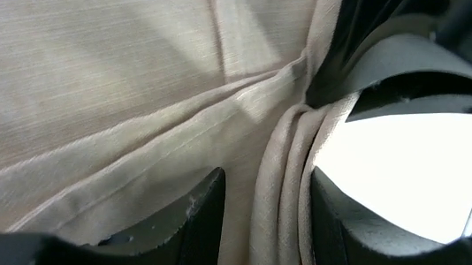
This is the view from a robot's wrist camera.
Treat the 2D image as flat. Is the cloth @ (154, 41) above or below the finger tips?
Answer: In the 2D image, the cloth @ (154, 41) is above the finger tips.
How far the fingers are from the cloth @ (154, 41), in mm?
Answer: I'd put it at 68mm.
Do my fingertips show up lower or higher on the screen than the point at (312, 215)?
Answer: The fingertips are higher in the frame.
